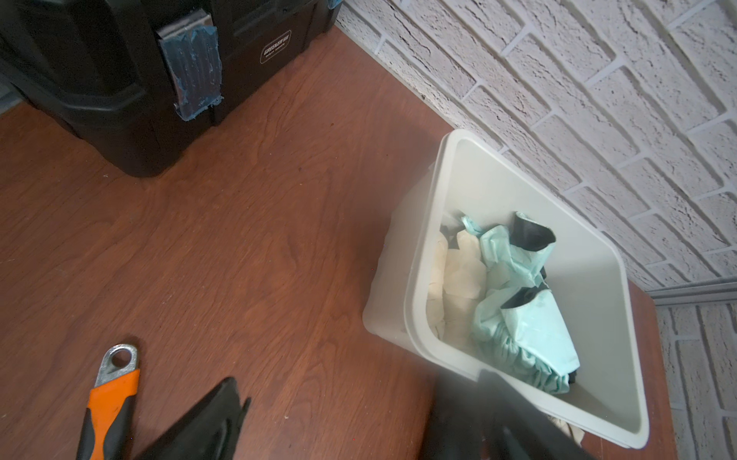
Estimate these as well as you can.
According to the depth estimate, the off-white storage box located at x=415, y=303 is 180 millimetres from the camera.
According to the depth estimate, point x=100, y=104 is 164 millimetres from the camera.
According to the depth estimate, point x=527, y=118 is 489 millimetres from the camera.
